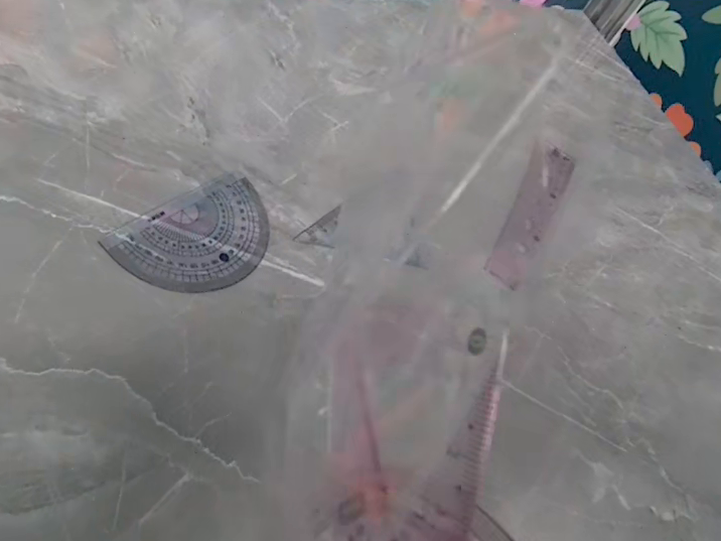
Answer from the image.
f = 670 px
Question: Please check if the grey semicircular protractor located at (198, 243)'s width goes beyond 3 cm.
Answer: yes

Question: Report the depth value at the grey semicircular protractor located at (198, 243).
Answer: about 36 cm

